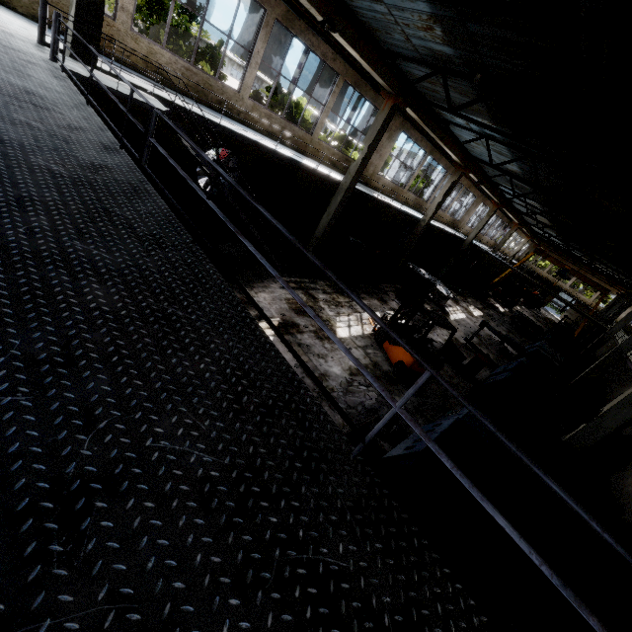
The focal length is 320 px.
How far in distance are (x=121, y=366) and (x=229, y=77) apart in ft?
142

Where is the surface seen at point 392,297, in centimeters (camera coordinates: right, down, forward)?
(439, -105, 1814)

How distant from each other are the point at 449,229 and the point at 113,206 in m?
30.3

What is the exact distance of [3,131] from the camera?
2.65 meters

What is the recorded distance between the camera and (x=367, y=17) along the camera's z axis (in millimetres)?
12148

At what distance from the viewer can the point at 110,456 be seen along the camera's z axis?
113 centimetres

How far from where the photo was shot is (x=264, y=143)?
36.7ft

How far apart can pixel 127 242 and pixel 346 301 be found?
12.4 metres

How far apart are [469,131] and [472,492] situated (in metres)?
22.3

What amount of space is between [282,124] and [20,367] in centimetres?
1503

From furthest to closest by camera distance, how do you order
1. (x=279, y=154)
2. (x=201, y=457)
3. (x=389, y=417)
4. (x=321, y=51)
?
1. (x=321, y=51)
2. (x=279, y=154)
3. (x=389, y=417)
4. (x=201, y=457)

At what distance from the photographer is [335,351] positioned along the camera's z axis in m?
10.5

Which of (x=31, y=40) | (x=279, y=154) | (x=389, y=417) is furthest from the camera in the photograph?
(x=279, y=154)

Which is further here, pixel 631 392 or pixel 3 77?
pixel 631 392

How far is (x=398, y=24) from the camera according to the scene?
11328 mm

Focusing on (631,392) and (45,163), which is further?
(631,392)

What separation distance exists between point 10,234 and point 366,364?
32.4ft

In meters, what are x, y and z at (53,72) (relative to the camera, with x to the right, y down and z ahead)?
(-4.11, -3.81, 4.95)

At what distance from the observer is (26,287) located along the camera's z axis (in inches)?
60.2

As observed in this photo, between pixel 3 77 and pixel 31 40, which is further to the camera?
pixel 31 40

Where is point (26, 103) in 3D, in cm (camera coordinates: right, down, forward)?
(-311, -228, 339)

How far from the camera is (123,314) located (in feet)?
5.57

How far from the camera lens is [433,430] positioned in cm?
681
